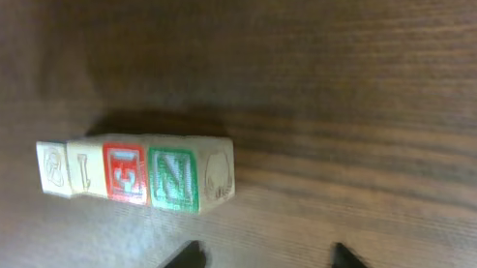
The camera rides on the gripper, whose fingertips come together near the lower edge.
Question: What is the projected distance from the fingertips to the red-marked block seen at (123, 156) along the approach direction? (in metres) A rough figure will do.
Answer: 0.07 metres.

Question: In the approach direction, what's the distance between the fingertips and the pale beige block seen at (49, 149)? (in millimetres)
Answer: Close to 92 millimetres.

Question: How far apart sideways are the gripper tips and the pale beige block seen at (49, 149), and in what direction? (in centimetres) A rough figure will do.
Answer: It's 13 centimetres to the left.

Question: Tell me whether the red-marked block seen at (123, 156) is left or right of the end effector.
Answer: The answer is left.

